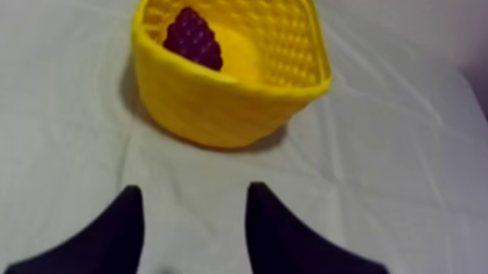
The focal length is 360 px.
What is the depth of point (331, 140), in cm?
41.3
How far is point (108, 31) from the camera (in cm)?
40.4
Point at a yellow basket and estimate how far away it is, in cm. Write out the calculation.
Position in the image: (222, 108)
Edge pixels: (135, 15), (324, 92)
Size in pixels = sqrt((324 - 135)^2 + (92 - 15)^2) = 204 px
Physical size: about 16.4 cm
Distance from the camera = focal length * physical size / size in pixels = 360 * 16.4 / 204 = 28.9 cm
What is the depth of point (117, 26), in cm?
41.3
